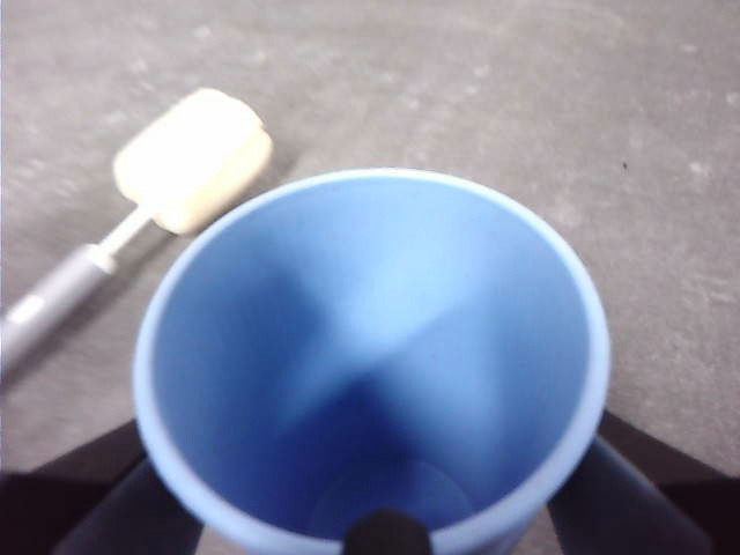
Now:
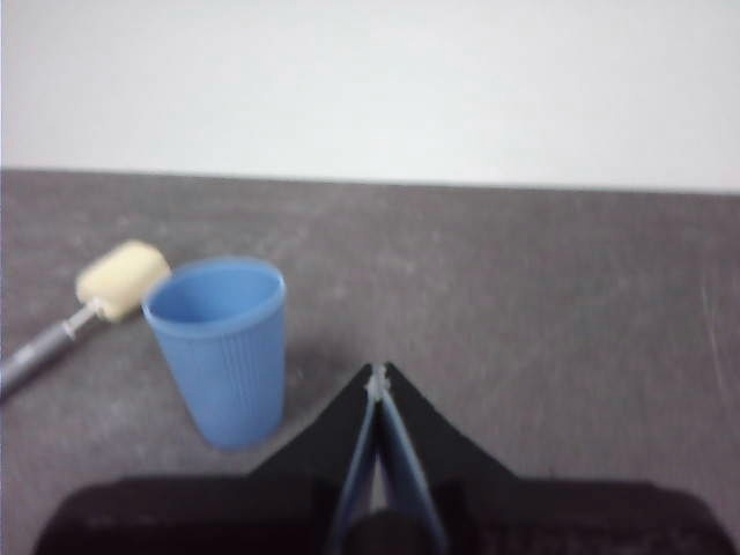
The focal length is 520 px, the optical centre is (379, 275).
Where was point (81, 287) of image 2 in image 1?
[125, 178]
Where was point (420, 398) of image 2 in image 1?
on the gripper
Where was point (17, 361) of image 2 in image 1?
[18, 321]
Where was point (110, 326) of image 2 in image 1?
[176, 240]
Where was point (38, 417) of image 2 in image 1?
[50, 445]
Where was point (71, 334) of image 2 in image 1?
[106, 266]
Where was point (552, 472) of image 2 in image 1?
out of view
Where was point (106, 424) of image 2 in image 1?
hidden
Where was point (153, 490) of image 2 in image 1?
on the gripper
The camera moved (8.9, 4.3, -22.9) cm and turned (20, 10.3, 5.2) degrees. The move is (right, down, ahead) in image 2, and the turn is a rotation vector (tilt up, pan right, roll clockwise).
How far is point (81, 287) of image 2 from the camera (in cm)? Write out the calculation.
Same point in image 1: (125, 178)
Lens distortion: small
Without the rotation = (125, 178) rotated by (-20, -10.3, -5.2) degrees = (-6, 392)
Parallax in y = 392 − 287 = 105 px
Pixels from centre = 392 − 275 = 117 px
Depth = (focal length × move down − pixels from centre × move ahead) ÷ parallax = (520 × 4.3 − 117 × (-22.9)) ÷ 105 = (2236 − (-2679.3)) ÷ 105 = 4915.3 ÷ 105 = 46.8 cm
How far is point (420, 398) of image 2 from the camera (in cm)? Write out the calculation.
Same point in image 1: it moves with the camera, so can't triangulate
Depth by eye ≈ 11.0 cm
